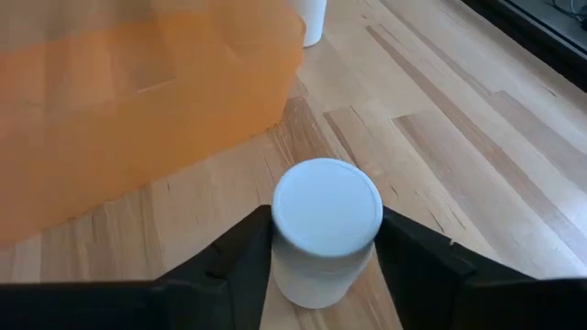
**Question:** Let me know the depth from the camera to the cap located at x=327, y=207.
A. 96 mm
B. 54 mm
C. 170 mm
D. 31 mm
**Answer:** A.

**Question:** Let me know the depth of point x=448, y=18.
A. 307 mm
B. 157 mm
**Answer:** A.

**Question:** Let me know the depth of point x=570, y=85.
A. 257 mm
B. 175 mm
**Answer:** A.

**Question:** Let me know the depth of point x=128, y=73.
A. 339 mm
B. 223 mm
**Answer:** B.

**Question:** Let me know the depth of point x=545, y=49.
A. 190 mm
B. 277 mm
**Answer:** B.

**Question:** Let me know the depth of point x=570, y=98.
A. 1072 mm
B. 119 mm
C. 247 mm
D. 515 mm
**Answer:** C.

